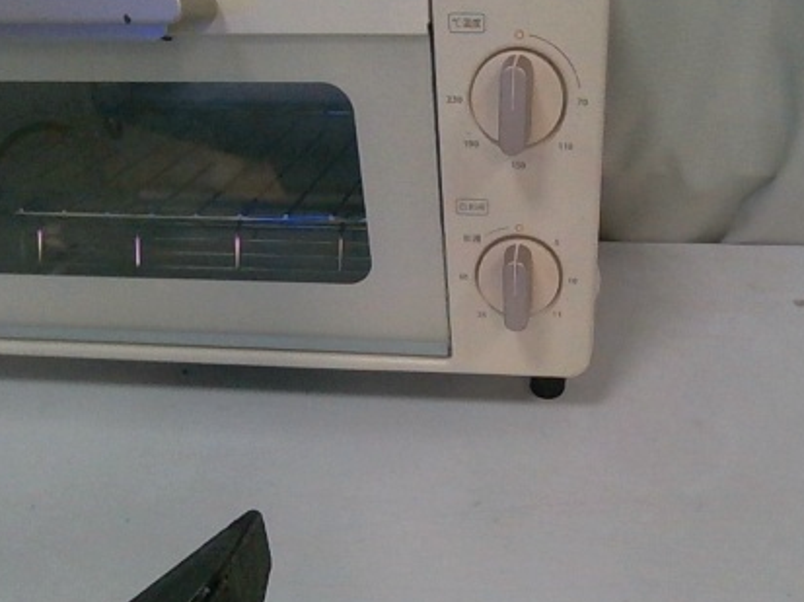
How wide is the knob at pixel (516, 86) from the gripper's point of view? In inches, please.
1.4 inches
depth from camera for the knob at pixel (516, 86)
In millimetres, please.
279 millimetres
